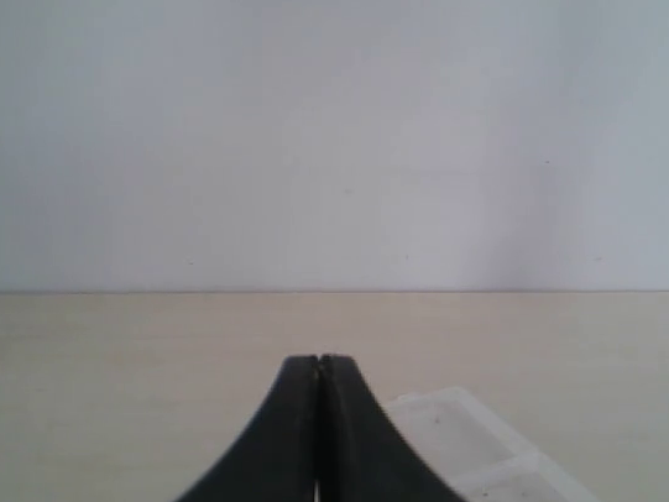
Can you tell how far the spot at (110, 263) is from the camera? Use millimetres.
683 millimetres.
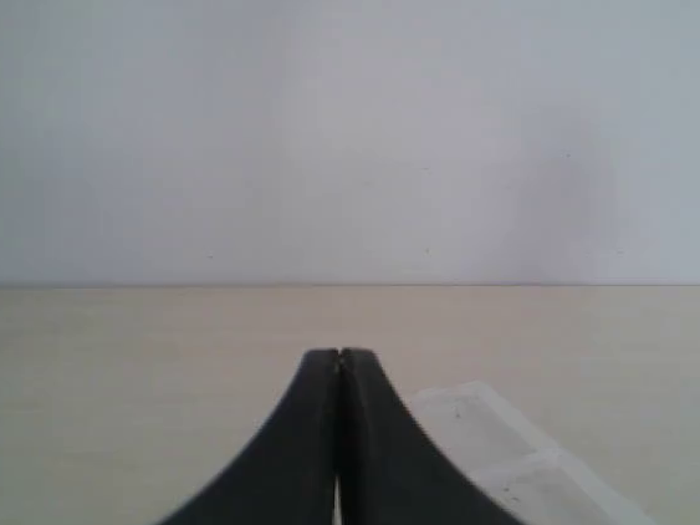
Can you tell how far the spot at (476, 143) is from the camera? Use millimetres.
683 millimetres.
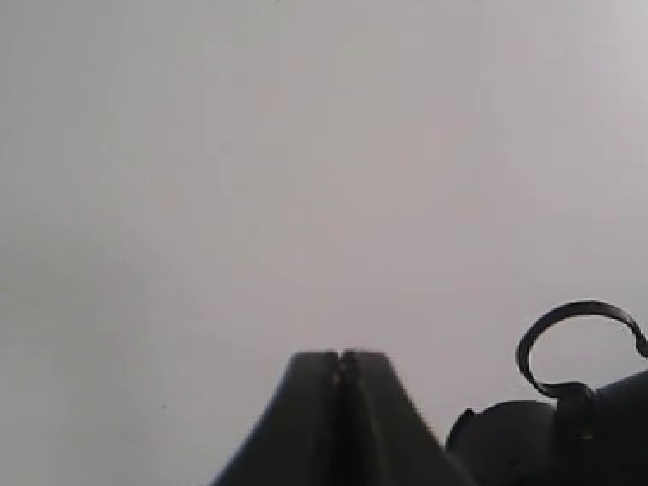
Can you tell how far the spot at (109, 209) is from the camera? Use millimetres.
671 millimetres.
